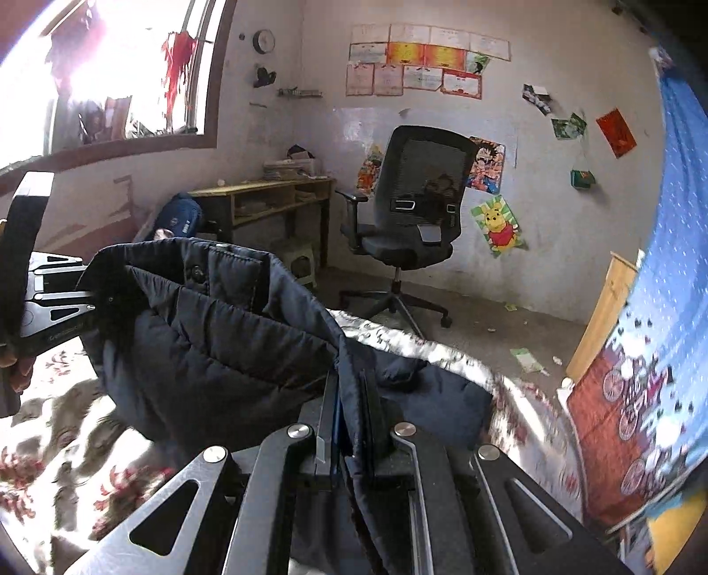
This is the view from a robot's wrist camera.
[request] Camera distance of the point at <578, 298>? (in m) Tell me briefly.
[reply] 1.55 m, roughly.
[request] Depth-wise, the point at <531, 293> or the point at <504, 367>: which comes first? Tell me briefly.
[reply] It looks like the point at <504, 367> is nearer.
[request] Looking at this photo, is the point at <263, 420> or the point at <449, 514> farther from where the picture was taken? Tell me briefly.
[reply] That would be the point at <263, 420>.
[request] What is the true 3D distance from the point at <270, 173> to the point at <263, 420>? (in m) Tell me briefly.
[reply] Somewhere around 1.76 m.
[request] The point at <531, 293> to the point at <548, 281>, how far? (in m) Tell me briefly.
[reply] approx 0.17 m
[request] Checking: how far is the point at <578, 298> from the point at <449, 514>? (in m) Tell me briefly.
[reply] I'd say 2.31 m.
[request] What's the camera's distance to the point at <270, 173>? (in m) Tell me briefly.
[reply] The depth is 1.55 m.
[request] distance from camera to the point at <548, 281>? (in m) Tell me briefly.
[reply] Depth: 1.61 m.
